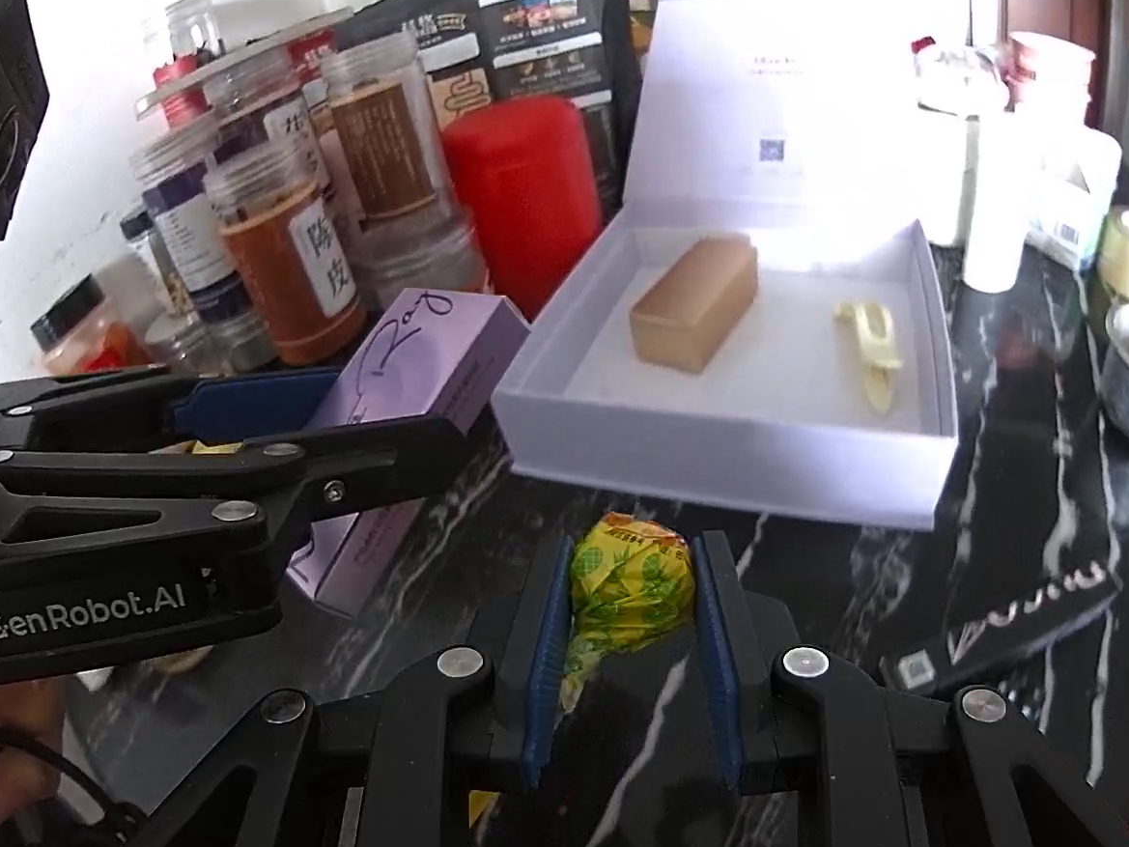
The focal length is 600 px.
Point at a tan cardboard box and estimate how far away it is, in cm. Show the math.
Position in the image: (694, 302)
Edges: (662, 274), (733, 328)
Size in the image = √((733 − 662)² + (328 − 274)²) = 89 px
True size ≈ 5.7 cm
Depth = focal length × true size ÷ size in the image = 600 × 5.7 ÷ 89 = 38.4 cm
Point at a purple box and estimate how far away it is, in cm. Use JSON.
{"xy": [433, 360], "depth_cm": 14.4}
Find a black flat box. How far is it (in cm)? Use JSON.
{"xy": [1002, 640], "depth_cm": 18.0}
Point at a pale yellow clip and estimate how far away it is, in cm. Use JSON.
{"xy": [872, 345], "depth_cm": 30.8}
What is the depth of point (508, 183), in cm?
34.9
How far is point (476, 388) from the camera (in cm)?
14.6
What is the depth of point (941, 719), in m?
0.065
